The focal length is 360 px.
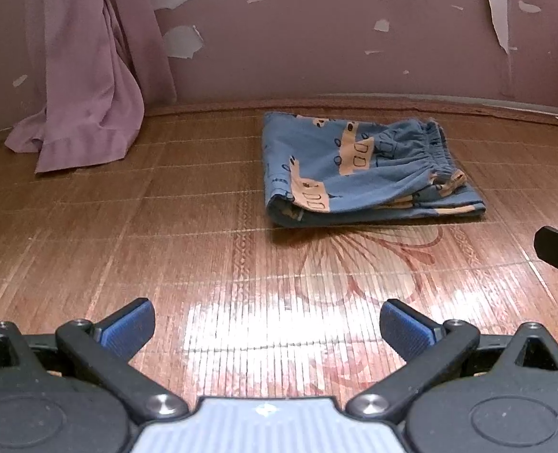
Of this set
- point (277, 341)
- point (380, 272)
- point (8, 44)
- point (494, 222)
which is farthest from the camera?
point (8, 44)

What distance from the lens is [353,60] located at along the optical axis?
55.3cm

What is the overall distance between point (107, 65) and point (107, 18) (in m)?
0.076

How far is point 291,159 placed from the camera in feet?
1.093

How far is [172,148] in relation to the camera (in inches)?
16.54

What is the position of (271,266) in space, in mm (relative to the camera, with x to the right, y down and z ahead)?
(-6, 31, 268)

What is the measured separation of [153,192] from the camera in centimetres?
34.5

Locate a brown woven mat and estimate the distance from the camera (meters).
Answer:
[120, 229], 0.300 meters

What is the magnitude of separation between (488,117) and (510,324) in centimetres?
44.4

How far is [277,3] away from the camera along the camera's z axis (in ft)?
1.605

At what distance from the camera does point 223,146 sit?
42.1cm

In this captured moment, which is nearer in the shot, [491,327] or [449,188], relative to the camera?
[491,327]

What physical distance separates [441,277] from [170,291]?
21.1 cm

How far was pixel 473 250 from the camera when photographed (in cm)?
28.4

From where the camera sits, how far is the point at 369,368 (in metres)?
0.199

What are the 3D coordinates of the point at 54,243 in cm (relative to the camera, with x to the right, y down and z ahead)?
(-21.0, 1.8, 28.2)

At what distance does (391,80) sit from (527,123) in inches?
10.83

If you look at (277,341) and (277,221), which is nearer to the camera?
(277,341)
